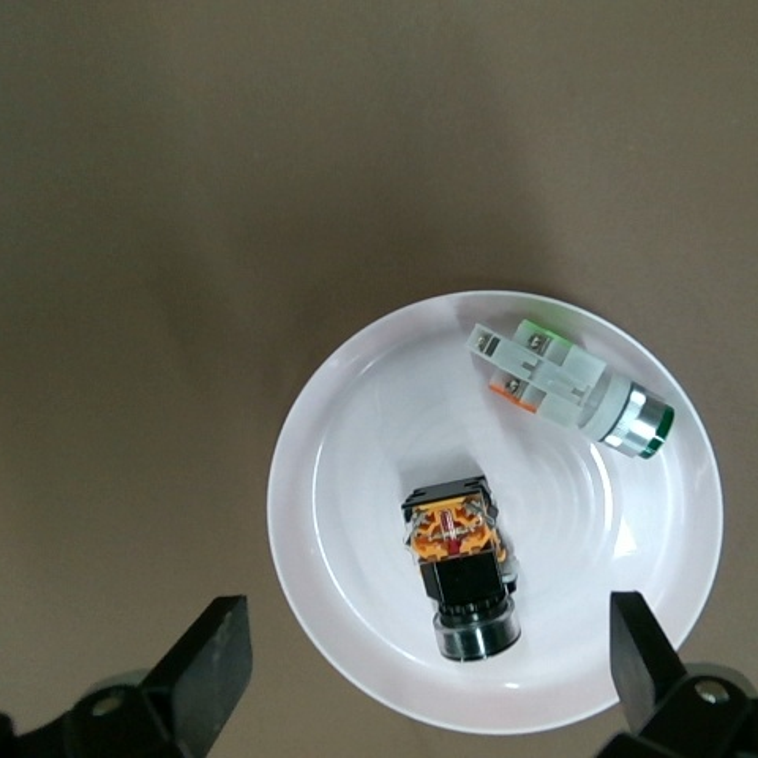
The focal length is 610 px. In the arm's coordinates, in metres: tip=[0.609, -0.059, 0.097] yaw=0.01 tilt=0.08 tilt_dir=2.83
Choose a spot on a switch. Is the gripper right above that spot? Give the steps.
Switch: pixel (461, 566)
Going straight down, the gripper lands at: (455, 517)
Gap right in the image ~ 0.002 m
Gap up in the image ~ -0.019 m
Image right, in the arm's axes = (cos(yaw), sin(yaw)) = (cos(0.01), sin(0.01)) = (1.000, 0.010)
Image up, in the arm's axes = (-sin(yaw), cos(yaw)) = (-0.010, 1.000)
Move = gap right * image right + gap up * image up = 0.002 * (1.000, 0.010) + (-0.019) * (-0.010, 1.000) = (0.002, -0.019) m
New position = tip + move = (0.609, -0.059) + (0.002, -0.019) = (0.611, -0.078) m
Length of the move = sqrt(0.002**2 + (-0.019)**2) = 0.019 m
Lined up (within 0.02 m)? 0.019 < 0.02, so yes
